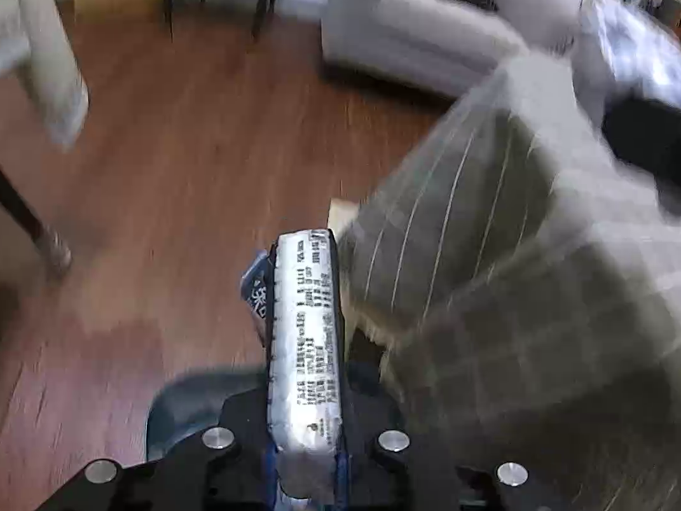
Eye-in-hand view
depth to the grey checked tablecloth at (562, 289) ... 6 in
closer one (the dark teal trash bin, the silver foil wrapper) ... The silver foil wrapper
